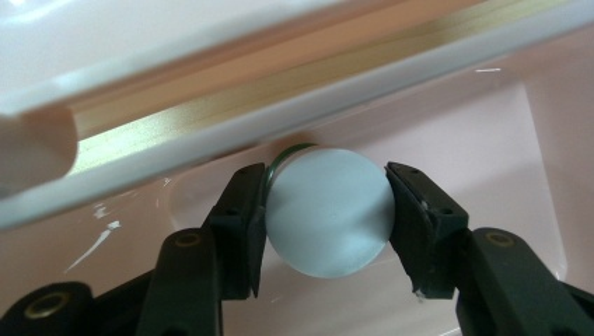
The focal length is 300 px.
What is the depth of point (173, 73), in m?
0.144
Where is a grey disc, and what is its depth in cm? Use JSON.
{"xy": [329, 213], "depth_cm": 9.1}
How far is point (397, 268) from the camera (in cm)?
17.2
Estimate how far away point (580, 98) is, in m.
0.145
